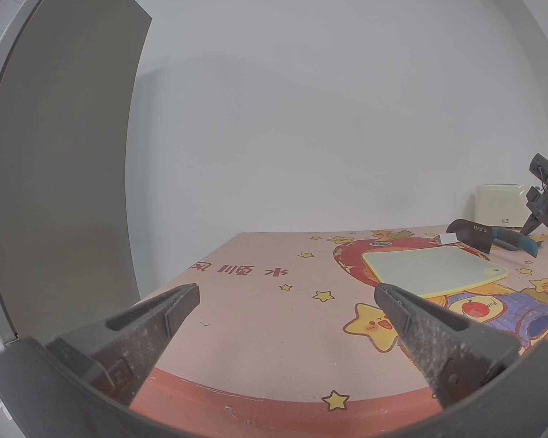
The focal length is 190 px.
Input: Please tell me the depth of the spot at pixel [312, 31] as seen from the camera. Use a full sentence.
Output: The camera is separated from the spot at pixel [312, 31] by 54.0 cm.
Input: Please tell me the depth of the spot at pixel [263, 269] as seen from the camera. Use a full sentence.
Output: The camera is separated from the spot at pixel [263, 269] by 37.3 cm.
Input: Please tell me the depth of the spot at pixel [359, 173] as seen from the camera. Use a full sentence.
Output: The camera is separated from the spot at pixel [359, 173] by 61.9 cm.
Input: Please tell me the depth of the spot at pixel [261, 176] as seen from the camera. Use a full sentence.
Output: The camera is separated from the spot at pixel [261, 176] by 66.3 cm.
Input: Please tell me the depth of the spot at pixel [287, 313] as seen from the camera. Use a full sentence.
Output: The camera is separated from the spot at pixel [287, 313] by 23.1 cm.
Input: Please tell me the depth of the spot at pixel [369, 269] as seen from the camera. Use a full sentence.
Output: The camera is separated from the spot at pixel [369, 269] by 33.5 cm.
